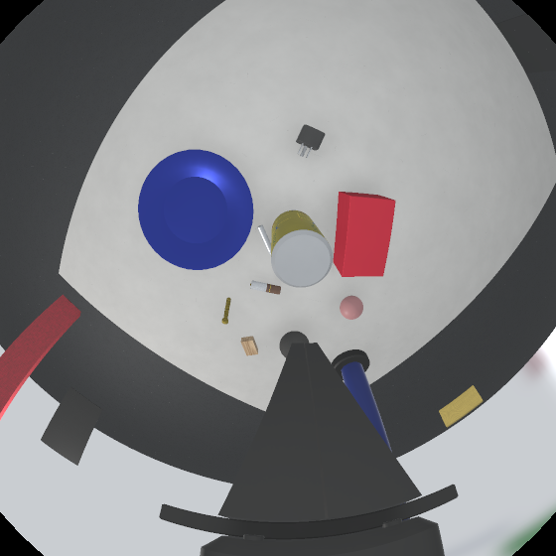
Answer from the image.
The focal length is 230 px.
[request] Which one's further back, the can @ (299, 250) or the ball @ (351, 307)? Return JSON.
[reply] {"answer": "ball"}
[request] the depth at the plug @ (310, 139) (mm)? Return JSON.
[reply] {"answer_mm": 255}
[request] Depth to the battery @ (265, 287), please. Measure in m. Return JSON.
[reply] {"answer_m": 0.370}
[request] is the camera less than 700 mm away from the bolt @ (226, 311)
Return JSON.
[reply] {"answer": true}
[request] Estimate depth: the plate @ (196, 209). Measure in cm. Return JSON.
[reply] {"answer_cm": 31.7}
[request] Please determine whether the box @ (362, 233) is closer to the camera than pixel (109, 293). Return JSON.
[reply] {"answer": true}
